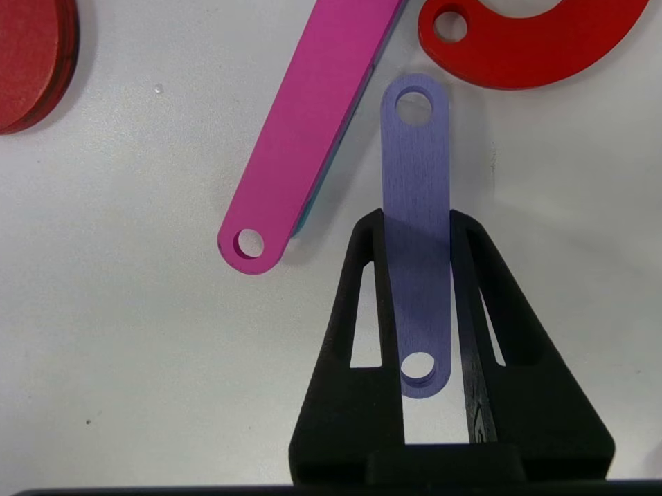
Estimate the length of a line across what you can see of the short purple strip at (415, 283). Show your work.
Actual span ~ 9.4 cm
Edge pixels: (414, 73), (416, 398)
Span in the image = sqrt((416 - 414)**2 + (398 - 73)**2) = 325 px
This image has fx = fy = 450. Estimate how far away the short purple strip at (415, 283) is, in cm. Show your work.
Depth = focal length * actual span / span in the image = 450 * 9.4 / 325 = 13.0 cm
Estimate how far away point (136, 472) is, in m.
0.174
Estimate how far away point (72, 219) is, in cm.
15.2
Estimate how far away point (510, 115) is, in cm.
13.1
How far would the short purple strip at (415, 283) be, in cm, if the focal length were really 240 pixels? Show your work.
Depth = focal length * actual span / span in the image = 240 * 9.4 / 325 = 6.9 cm
